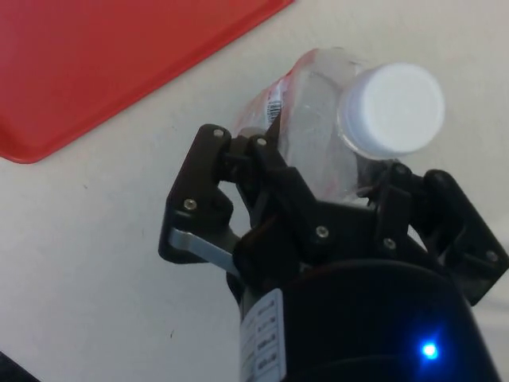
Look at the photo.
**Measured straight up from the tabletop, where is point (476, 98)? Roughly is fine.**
It's 0cm up.

